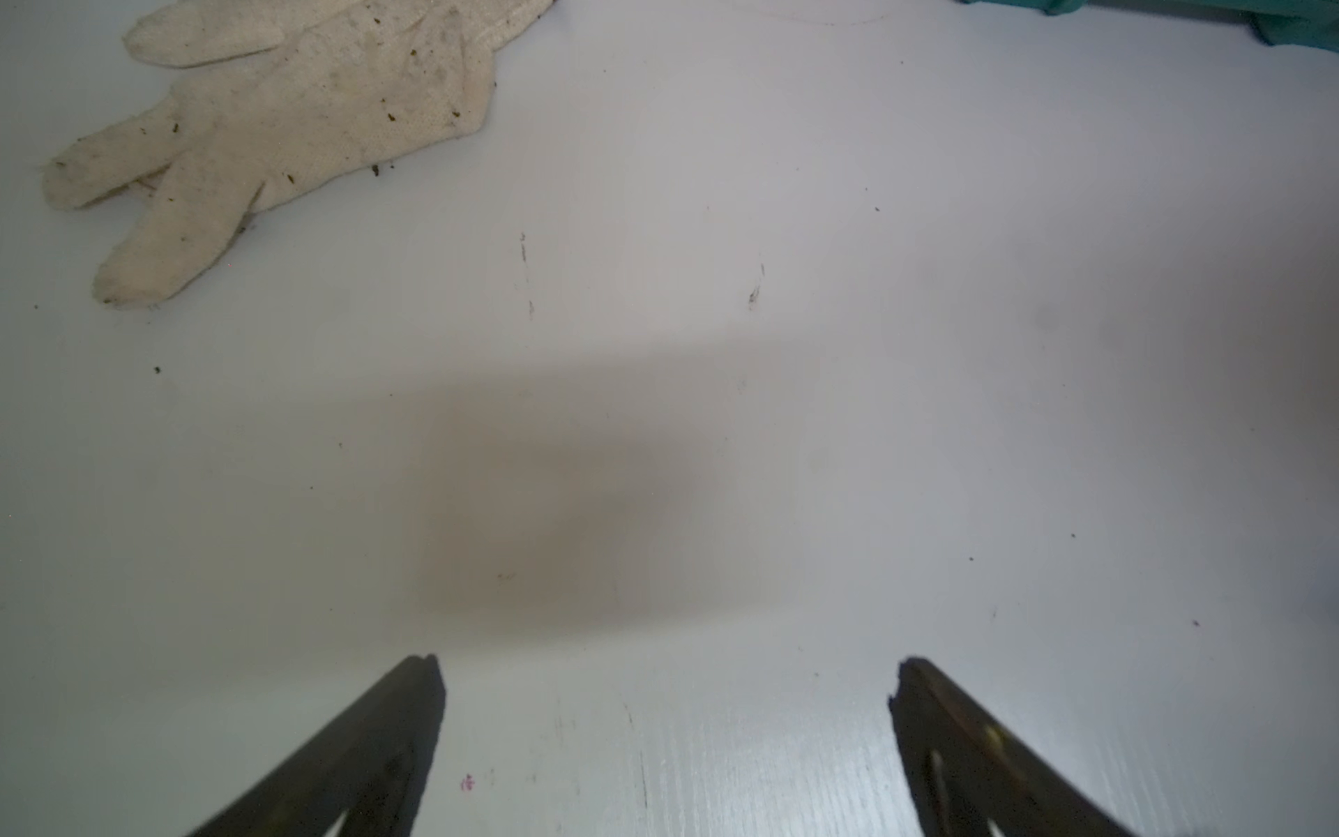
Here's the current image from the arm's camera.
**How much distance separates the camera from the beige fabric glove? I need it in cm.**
19.2 cm

